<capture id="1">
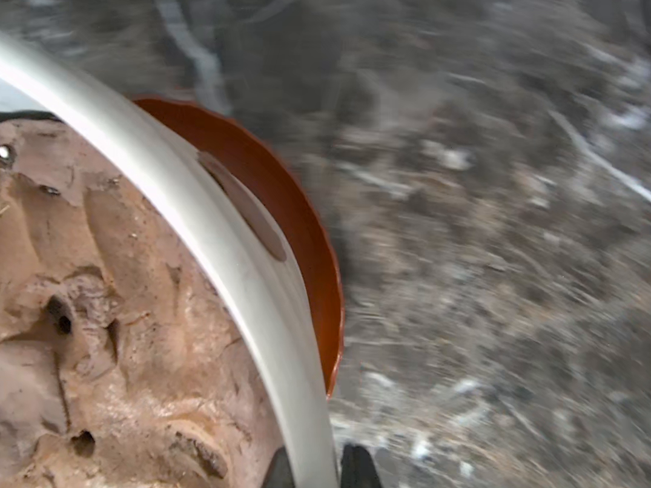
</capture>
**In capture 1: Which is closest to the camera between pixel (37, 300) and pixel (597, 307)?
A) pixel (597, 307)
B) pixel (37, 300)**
B)

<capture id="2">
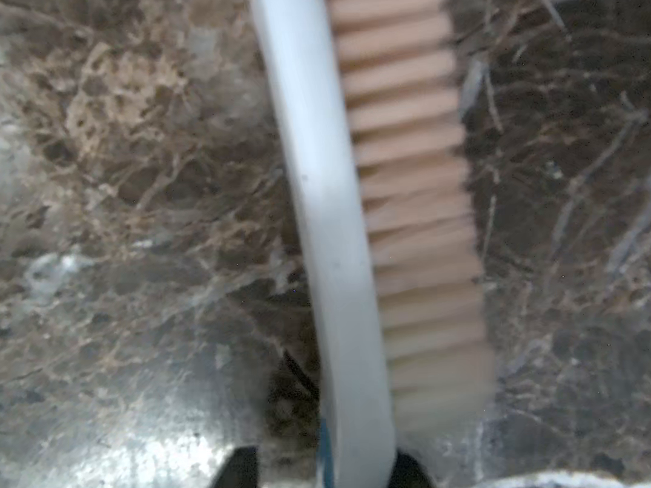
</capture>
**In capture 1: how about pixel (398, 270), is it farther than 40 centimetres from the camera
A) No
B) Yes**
A)

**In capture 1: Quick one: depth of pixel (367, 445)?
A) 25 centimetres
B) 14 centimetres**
A)

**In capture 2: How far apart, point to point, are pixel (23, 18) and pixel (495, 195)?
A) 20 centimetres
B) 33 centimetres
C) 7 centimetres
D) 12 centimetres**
D)

